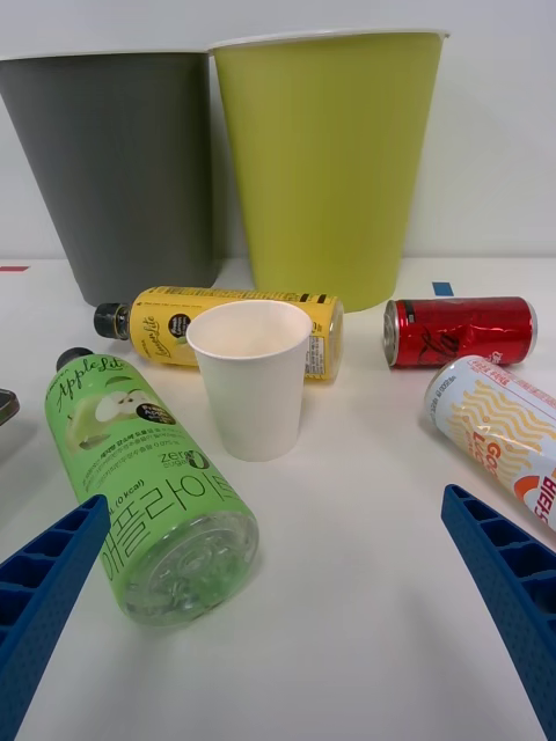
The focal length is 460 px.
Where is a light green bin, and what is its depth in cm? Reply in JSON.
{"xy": [326, 163], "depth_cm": 37.3}
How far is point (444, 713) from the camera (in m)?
0.167
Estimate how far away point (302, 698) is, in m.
0.174
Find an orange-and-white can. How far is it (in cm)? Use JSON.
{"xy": [505, 431], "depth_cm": 23.5}
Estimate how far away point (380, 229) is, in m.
0.420
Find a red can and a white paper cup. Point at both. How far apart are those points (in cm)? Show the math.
Red can: at (461, 330), depth: about 33.5 cm
White paper cup: at (249, 375), depth: about 23.8 cm
Difference in the image plane: about 15.4 cm
Depth difference = 33.5 - 23.8 = 9.7 cm
Total distance = sqrt(difference in the image plane^2 + depth difference^2) = sqrt(15.4^2 + 9.7^2) = 18.2 cm
